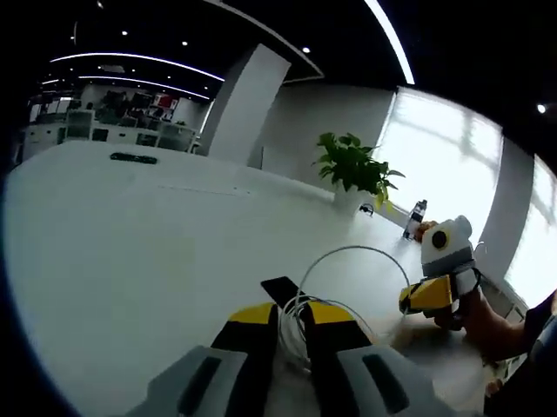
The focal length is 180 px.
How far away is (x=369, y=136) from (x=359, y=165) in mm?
1901

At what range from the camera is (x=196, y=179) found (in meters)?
0.399

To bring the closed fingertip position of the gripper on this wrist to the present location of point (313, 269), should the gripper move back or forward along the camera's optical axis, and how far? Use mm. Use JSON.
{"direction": "forward", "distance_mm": 99}

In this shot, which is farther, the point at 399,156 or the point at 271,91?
the point at 271,91

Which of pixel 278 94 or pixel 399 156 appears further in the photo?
pixel 278 94

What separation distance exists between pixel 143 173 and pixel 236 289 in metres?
0.347

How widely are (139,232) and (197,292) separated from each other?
0.321ft

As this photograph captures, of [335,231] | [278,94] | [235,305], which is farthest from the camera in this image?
[278,94]

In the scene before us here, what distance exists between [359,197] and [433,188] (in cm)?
169.9

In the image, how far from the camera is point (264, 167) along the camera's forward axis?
1290 millimetres

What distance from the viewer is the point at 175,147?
161.9 centimetres

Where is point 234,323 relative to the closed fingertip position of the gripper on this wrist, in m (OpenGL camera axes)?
(-0.024, -0.003, 0.043)

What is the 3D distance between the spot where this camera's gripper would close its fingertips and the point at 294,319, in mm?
33

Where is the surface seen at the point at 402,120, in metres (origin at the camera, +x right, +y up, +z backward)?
(1.573, 1.367, -1.859)

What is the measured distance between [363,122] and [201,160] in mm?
2411

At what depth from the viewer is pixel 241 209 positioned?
1.067 feet

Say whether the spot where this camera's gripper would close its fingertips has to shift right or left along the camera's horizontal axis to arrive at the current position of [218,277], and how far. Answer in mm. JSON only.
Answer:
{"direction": "left", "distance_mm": 58}

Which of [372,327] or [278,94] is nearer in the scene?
[372,327]

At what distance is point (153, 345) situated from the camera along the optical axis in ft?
0.212

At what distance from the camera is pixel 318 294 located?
6.98 inches

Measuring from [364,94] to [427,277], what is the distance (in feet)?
9.877

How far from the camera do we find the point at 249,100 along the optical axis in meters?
2.253

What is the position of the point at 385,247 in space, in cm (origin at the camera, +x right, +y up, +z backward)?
(29.8, -8.0, -49.4)

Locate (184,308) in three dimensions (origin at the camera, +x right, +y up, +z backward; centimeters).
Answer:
(-7.0, -6.1, -10.2)

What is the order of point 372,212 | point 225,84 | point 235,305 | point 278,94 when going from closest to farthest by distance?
point 235,305
point 372,212
point 225,84
point 278,94

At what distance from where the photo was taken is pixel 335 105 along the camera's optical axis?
251.7cm

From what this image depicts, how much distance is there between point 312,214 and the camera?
51.4cm
